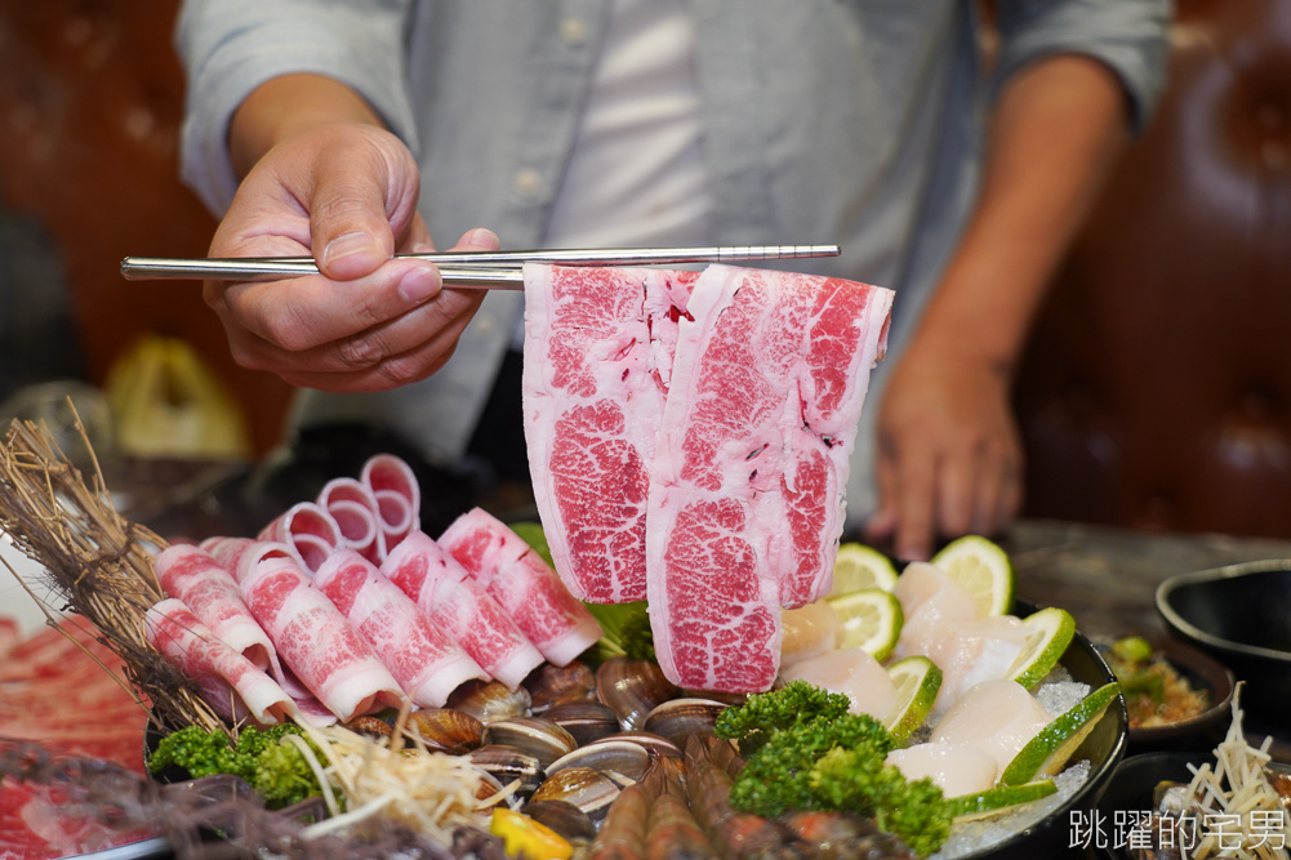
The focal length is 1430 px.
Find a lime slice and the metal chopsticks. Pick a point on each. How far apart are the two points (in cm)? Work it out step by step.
Lime slice: at (1059, 739), depth ≈ 42.4 cm
Metal chopsticks: at (477, 261), depth ≈ 46.5 cm
Difference across the image ≈ 23.0 cm
Depth difference = 46.5 - 42.4 = 4.1 cm
Distance = sqrt(difference across the image^2 + depth difference^2) = sqrt(23.0^2 + 4.1^2) = 23.4 cm
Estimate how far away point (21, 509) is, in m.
0.458
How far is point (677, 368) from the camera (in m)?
0.449
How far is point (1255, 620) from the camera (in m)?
0.554
